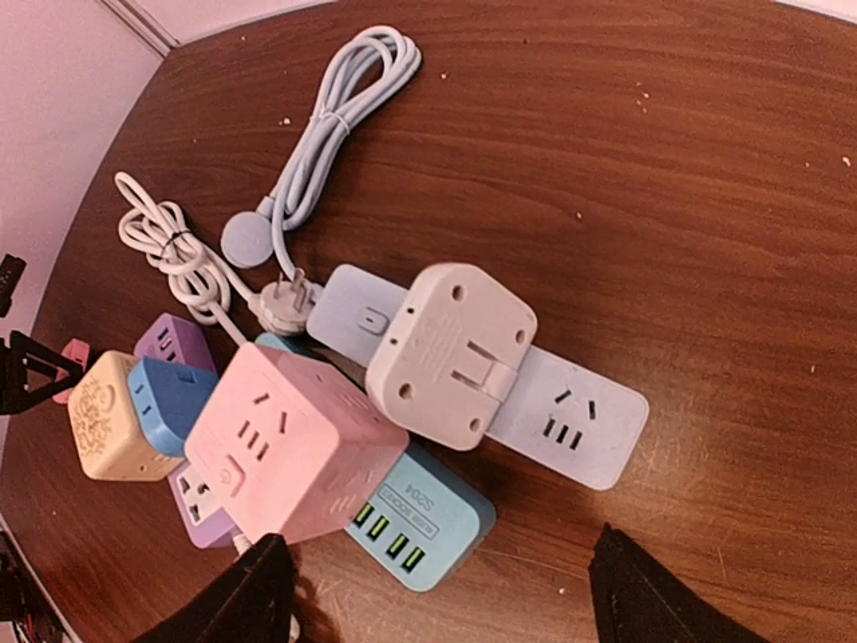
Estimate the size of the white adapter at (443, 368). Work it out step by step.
Actual span ≈ 6.3 cm
Edges: (411, 429), (492, 278)
Span in the image = √((492 - 411)² + (429 - 278)²) = 171 px
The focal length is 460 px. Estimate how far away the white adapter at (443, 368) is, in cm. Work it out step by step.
Distance from the camera = focal length · actual span / span in the image = 460 · 6.3 / 171 = 16.9 cm
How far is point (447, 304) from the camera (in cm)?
16.2
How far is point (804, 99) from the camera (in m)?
0.203
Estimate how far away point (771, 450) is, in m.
0.167
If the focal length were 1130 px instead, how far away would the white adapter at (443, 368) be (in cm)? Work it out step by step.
Distance from the camera = focal length · actual span / span in the image = 1130 · 6.3 / 171 = 41.6 cm
